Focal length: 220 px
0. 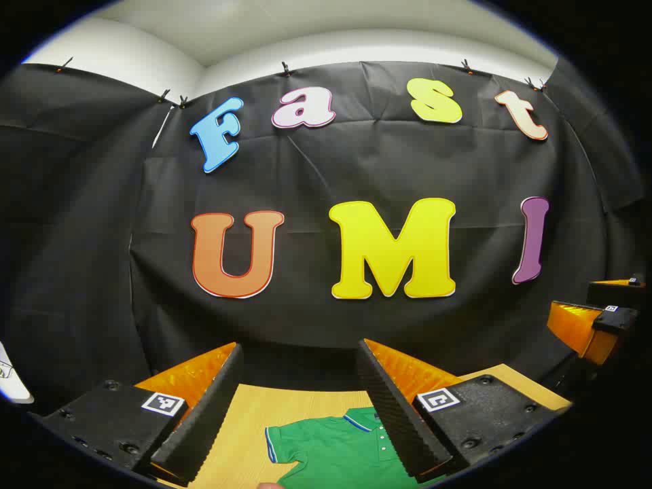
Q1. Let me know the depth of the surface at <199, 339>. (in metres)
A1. roughly 0.528 m

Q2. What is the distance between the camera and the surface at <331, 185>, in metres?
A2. roughly 0.568 m

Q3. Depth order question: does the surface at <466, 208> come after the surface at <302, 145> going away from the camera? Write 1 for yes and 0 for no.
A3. 0

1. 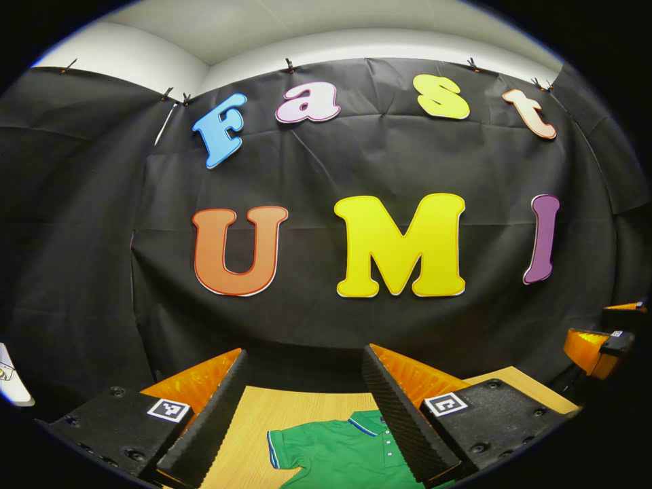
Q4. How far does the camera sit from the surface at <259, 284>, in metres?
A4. roughly 0.524 m

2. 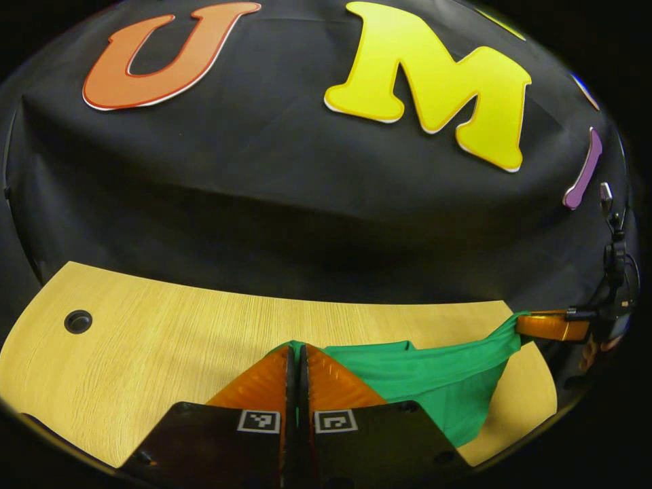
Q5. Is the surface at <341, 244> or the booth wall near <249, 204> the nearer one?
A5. the booth wall near <249, 204>

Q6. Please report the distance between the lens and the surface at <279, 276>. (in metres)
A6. roughly 0.318 m

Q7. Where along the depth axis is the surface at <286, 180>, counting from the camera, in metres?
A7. roughly 0.237 m

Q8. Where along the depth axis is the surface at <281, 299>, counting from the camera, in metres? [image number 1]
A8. roughly 0.514 m

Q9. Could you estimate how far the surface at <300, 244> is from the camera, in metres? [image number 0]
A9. roughly 0.553 m

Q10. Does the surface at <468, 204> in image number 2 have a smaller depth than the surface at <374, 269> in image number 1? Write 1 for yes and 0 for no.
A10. 1

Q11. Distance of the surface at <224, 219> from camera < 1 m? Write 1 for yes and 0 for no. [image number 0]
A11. 1

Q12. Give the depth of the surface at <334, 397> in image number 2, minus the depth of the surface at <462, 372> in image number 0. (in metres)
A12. -0.381 m

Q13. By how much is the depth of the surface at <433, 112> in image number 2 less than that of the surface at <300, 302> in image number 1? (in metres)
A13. 0.296 m

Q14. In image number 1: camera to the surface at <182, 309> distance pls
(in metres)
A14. roughly 0.524 m

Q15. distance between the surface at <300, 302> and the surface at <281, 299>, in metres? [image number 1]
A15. roughly 0.045 m

